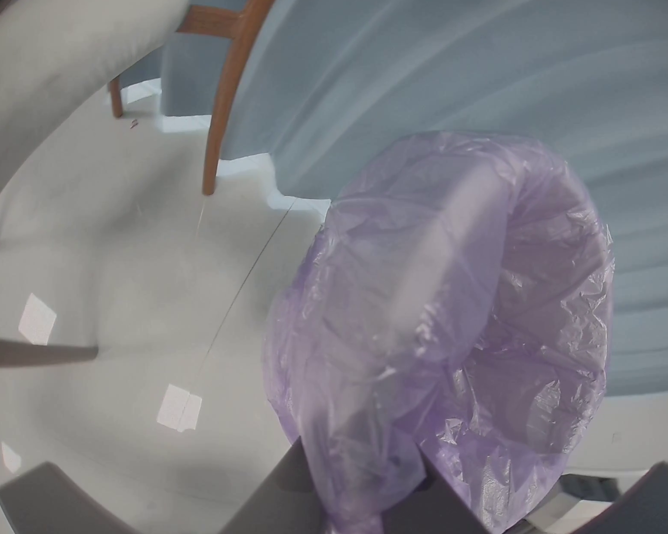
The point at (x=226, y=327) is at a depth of 18.3 in.
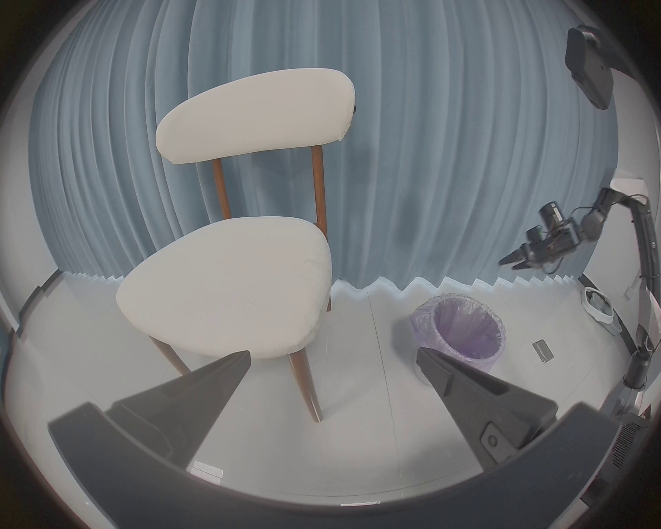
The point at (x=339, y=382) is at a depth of 20.4 in.
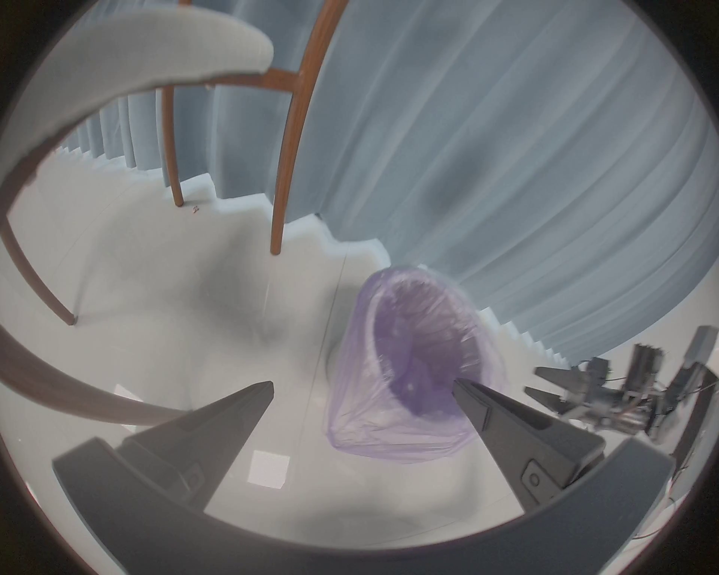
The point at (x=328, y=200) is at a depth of 22.0 in.
